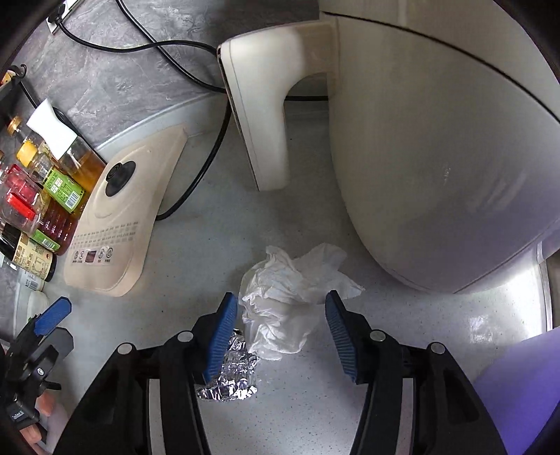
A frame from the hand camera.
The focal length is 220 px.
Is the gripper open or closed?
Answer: It is open
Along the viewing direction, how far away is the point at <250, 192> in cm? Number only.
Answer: 18.8
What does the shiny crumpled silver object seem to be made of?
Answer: Metal foil
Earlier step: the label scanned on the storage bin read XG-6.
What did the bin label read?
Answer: The bin label read XG-6.
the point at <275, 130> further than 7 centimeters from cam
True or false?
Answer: True
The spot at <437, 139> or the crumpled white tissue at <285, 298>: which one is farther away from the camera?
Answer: crumpled white tissue
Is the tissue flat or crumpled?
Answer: The tissue is crumpled.
